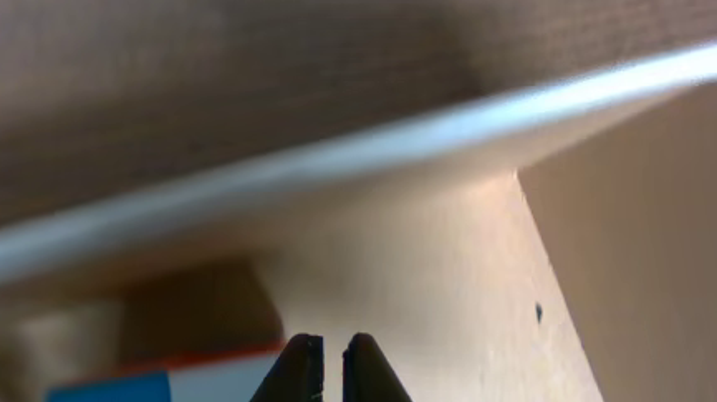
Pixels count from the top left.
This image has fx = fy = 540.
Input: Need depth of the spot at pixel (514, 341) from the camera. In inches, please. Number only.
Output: 6.9
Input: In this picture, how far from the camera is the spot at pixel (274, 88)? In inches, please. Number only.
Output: 7.0
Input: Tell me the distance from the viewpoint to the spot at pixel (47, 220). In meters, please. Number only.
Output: 0.157
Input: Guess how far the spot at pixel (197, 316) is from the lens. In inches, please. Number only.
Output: 6.3
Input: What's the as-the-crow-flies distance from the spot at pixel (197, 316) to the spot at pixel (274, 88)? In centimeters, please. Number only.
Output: 7.7
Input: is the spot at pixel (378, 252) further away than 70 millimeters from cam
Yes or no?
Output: Yes.
